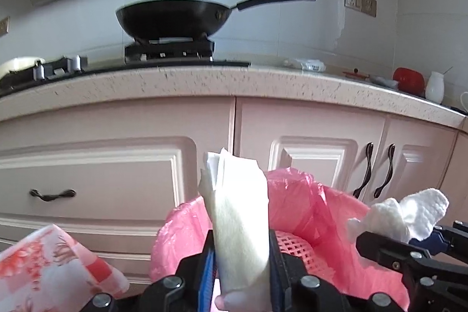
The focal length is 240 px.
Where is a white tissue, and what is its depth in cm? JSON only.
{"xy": [233, 187], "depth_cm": 12.1}
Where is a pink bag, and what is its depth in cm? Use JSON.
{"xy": [314, 212], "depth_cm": 29.0}
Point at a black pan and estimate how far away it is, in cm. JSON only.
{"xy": [154, 19], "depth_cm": 40.7}
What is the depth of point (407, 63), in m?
0.790
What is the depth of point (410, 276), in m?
0.093
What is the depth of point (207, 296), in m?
0.082
